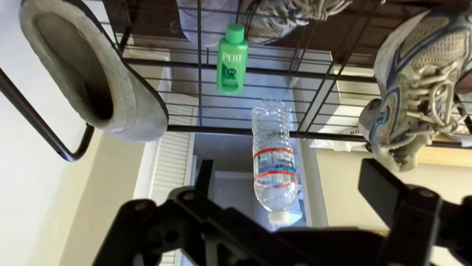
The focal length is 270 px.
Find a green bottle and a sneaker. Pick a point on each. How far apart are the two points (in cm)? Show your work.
Green bottle: pixel (232, 61), depth ≈ 36.0 cm
Sneaker: pixel (424, 88), depth ≈ 33.8 cm
Gap in the image plane ≈ 24.4 cm
Depth gap = 36.0 − 33.8 = 2.2 cm
Straight-line distance = √(gap in the image plane² + depth gap²) = √(24.4² + 2.2²) = 24.5 cm
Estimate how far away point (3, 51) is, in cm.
67.4
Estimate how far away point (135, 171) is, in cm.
123.7
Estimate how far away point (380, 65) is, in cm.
37.0
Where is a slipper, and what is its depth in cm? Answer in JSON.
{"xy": [121, 88], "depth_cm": 34.5}
